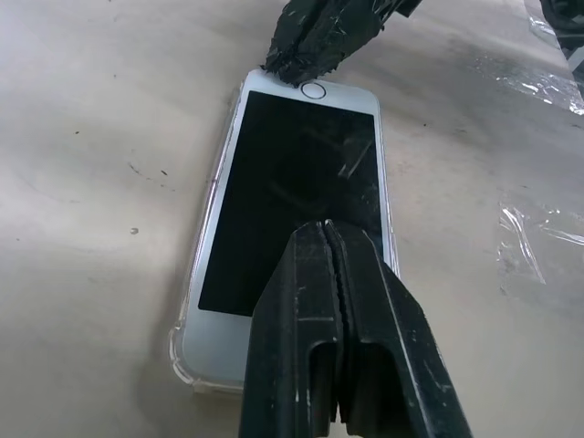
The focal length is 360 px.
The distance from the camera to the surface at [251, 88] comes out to 0.141 m.
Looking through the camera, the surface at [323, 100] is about 0.147 m away.
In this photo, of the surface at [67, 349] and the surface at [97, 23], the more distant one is the surface at [97, 23].
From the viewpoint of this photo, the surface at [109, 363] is 0.080 m away.
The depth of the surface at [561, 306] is 0.115 m.
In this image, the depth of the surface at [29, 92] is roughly 0.124 m.
